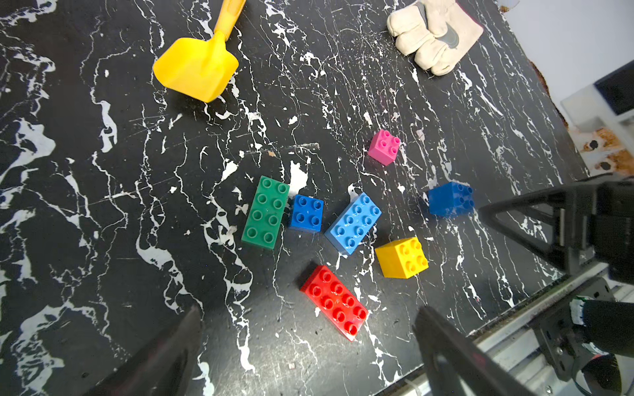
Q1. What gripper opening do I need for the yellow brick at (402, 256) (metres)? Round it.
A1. 0.05

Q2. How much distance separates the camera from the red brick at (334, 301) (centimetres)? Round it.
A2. 21

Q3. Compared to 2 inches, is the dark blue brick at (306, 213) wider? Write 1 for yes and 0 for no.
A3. 0

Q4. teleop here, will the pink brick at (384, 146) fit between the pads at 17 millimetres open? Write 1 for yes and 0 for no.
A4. 0

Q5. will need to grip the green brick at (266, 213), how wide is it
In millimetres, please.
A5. 32

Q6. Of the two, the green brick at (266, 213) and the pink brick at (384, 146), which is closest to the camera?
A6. green brick

